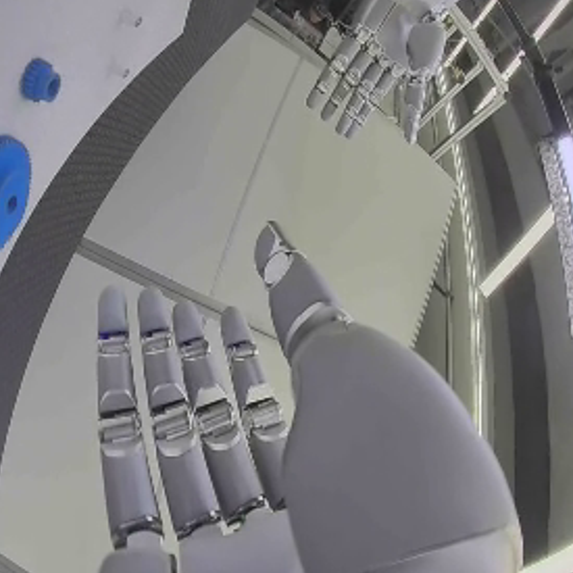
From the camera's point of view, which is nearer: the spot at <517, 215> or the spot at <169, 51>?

spot at <169, 51>

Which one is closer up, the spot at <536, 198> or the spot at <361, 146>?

spot at <361, 146>

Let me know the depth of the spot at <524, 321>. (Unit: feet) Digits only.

5.8

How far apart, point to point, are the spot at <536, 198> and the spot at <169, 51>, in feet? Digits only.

9.5

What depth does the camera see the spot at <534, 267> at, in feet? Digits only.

5.9

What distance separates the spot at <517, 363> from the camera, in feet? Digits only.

5.6

